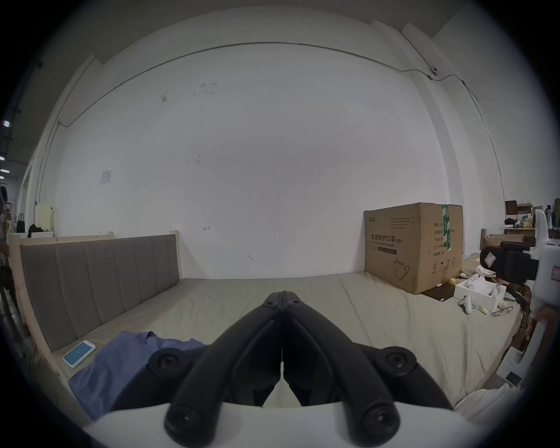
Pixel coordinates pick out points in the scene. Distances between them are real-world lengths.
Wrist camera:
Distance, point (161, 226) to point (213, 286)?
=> 69.3 cm
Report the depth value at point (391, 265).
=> 90.0 cm
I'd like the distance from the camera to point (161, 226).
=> 116.8 cm
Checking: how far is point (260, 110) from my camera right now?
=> 121.2 cm
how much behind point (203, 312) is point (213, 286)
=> 36.8 cm
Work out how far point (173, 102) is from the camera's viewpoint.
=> 117.0 cm
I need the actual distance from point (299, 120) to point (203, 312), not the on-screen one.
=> 150.1 cm
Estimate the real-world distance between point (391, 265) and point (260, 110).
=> 156.3 cm
